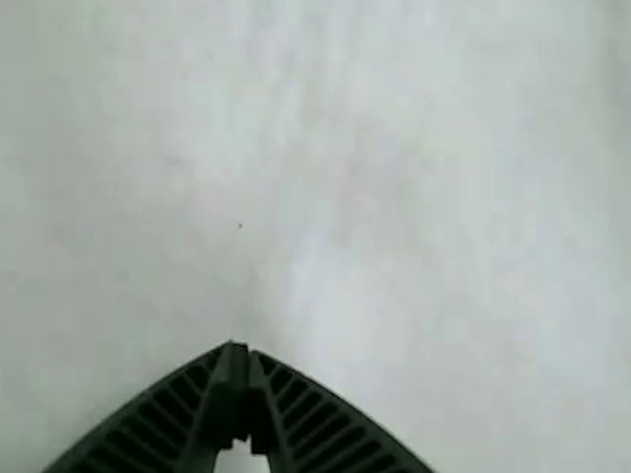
How far away from the viewer does pixel (298, 21) sit?
=> 15.1 cm
What is the distance between the camera and pixel (538, 41)?
=> 14.3 cm
Need depth of pixel (98, 299) from the camera.
=> 15.0 cm
Does the gap between the lens and pixel (265, 256) exceed 11 cm?
=> yes
So how far away from us is pixel (383, 208) in this picture?
=> 14.3 cm
